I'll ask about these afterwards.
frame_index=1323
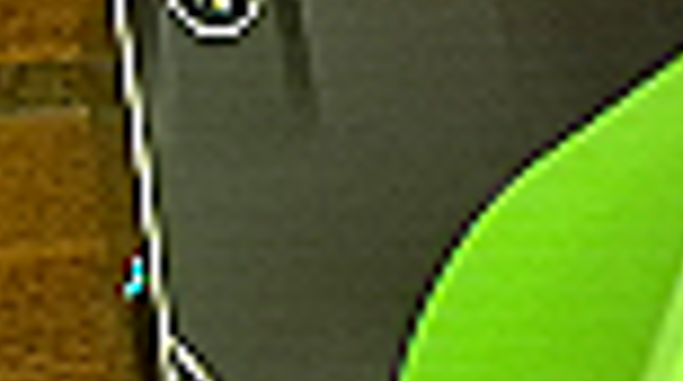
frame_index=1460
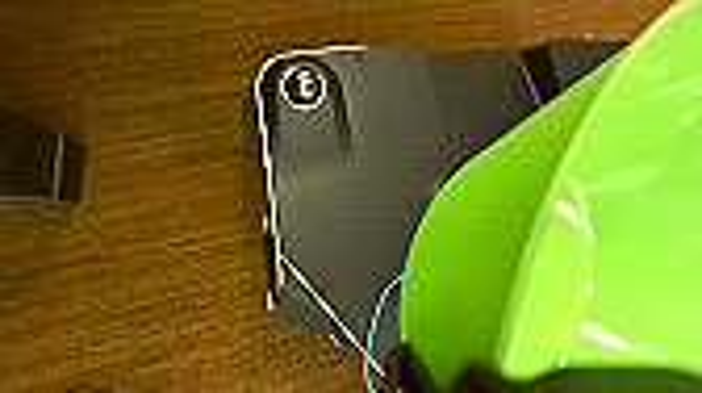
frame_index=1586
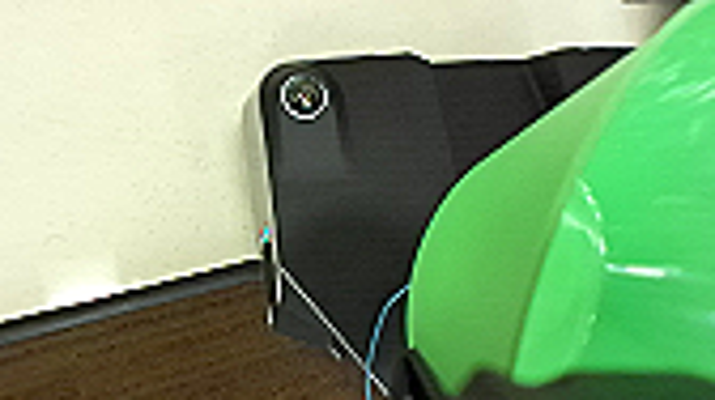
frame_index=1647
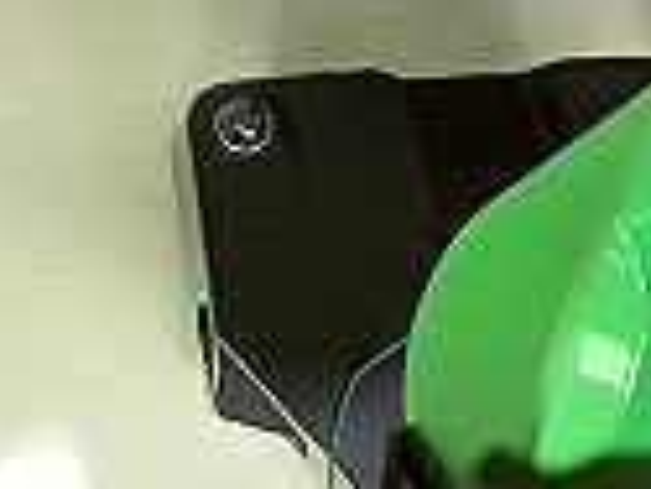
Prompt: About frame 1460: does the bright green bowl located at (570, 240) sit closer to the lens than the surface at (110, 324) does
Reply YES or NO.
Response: YES

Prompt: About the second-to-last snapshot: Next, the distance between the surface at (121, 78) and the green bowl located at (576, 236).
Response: Looks like 784 mm.

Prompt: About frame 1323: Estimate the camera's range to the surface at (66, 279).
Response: 689 mm from the camera.

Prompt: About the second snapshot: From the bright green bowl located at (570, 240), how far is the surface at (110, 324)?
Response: Around 737 mm.

